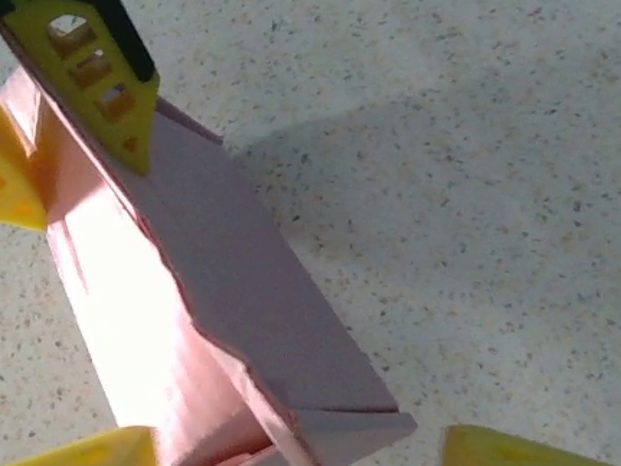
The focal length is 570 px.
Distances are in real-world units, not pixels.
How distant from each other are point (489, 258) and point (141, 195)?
166 millimetres

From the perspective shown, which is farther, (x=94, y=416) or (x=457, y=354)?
(x=94, y=416)

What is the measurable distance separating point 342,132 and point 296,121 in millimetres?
23

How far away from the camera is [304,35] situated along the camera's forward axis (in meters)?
0.285

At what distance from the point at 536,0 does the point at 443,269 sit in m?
0.135

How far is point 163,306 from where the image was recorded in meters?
0.130

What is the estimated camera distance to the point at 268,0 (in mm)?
292

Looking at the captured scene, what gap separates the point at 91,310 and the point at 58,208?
35mm

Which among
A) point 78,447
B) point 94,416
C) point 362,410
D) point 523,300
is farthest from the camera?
point 94,416

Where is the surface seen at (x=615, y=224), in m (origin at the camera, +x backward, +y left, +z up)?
(-0.247, -0.132, 0.004)

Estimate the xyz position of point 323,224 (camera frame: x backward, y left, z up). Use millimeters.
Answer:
(-267, -6, 4)

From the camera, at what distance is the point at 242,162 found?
0.913ft

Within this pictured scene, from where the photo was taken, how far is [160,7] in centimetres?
30.1

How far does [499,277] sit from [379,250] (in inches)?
2.11

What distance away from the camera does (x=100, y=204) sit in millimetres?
150

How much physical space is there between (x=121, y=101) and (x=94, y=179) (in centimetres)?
2.3

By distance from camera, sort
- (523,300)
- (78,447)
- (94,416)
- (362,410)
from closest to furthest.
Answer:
1. (78,447)
2. (362,410)
3. (523,300)
4. (94,416)

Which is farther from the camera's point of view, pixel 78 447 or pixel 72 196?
pixel 72 196

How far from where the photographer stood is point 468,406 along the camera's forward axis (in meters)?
0.243

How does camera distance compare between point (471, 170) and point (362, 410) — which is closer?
point (362, 410)

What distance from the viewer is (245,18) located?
29.2cm

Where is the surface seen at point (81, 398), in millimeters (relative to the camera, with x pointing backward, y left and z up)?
(-270, 112, -81)

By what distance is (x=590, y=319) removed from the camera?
241 mm
